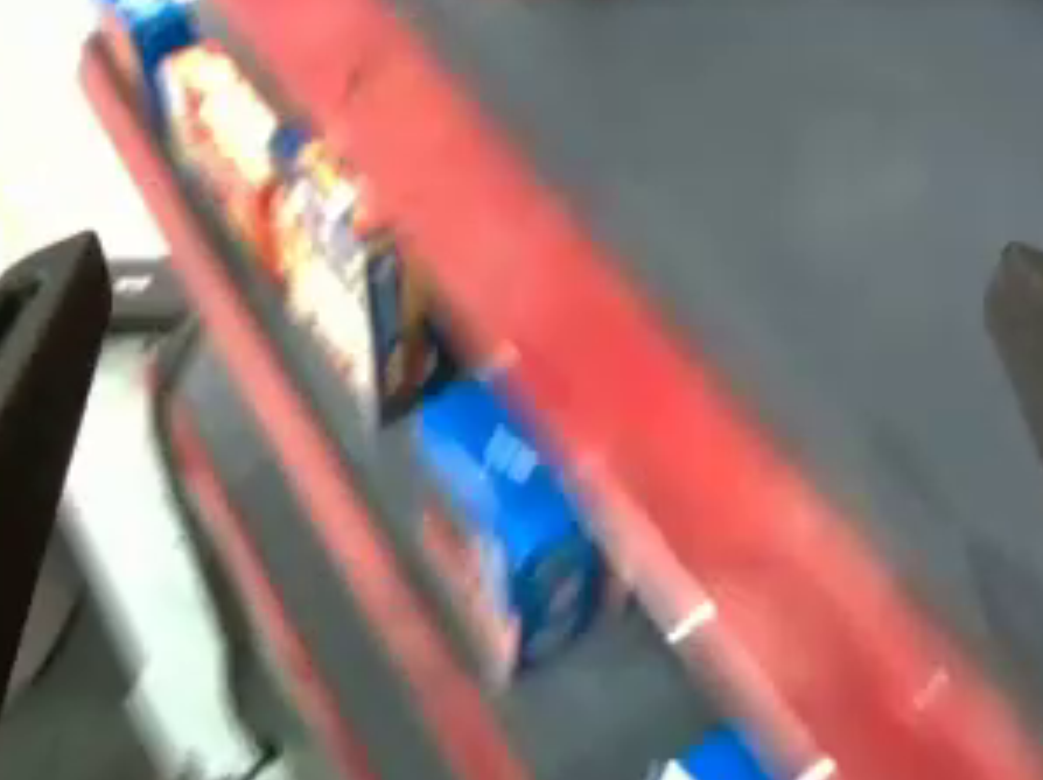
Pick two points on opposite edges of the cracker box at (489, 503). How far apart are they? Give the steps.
Actual size ≈ 14.2 cm
Edge pixels: (434, 392), (562, 648)
Size in the image = √((562 − 434)² + (648 − 392)²) = 286 px
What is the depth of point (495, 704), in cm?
55.5
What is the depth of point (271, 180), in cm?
63.4
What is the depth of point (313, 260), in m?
0.63
